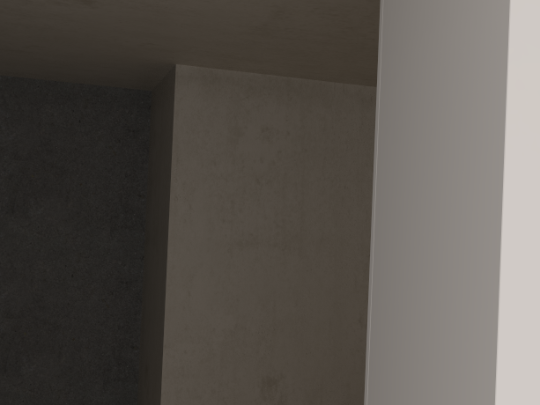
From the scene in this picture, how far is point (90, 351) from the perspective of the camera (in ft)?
16.4

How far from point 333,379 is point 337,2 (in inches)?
92.1

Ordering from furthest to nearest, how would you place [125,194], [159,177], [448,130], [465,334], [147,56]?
[125,194], [159,177], [147,56], [448,130], [465,334]

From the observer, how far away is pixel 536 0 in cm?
164

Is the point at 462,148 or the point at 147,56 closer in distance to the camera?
the point at 462,148

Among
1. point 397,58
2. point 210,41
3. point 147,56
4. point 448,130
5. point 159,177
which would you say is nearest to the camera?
point 448,130

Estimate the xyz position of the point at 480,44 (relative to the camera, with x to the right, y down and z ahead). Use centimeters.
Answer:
(45, -34, 171)

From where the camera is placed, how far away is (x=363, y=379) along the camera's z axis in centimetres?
472

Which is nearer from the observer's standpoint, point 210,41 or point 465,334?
point 465,334

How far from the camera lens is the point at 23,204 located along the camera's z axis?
4.91m

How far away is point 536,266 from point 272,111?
10.3ft

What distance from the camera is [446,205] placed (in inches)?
70.8

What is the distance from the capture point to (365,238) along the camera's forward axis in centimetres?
477

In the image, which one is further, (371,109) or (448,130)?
(371,109)

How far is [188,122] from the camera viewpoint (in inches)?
175

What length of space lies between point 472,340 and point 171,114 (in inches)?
123

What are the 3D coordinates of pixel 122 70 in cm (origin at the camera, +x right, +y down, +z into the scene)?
(-88, -78, 467)

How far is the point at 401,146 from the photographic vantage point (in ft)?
6.65

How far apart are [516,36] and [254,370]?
3.22 m

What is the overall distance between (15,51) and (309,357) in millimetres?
2418

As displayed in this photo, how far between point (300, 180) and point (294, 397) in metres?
1.28

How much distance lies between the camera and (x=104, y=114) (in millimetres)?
5101

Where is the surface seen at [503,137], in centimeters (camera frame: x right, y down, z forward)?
(47, -13, 161)
